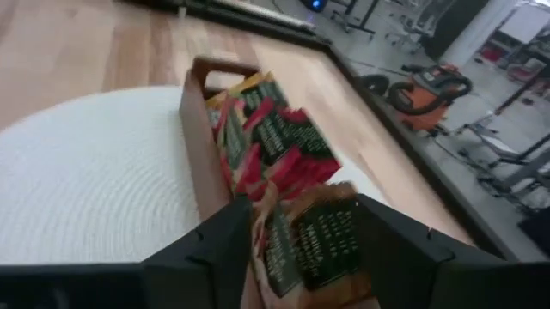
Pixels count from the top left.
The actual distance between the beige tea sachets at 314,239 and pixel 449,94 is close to 2.53 metres.
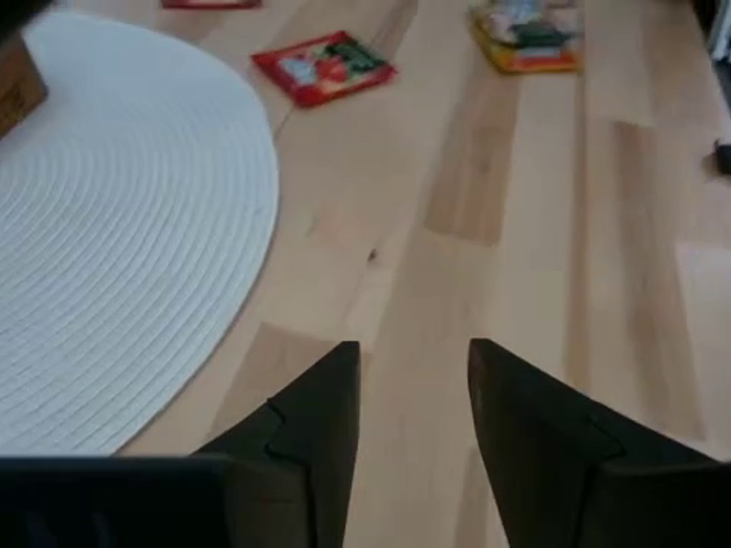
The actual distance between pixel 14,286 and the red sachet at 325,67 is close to 0.22 metres.
